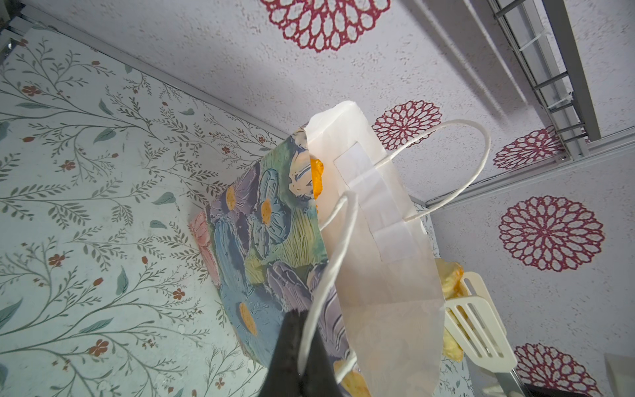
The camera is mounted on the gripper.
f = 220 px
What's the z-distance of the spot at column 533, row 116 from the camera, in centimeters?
56
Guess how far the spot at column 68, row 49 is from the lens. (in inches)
13
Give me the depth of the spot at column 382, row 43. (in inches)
16
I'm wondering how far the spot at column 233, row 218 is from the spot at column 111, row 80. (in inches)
13
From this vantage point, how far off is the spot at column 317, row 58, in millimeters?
414
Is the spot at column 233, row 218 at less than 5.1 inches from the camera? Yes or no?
no
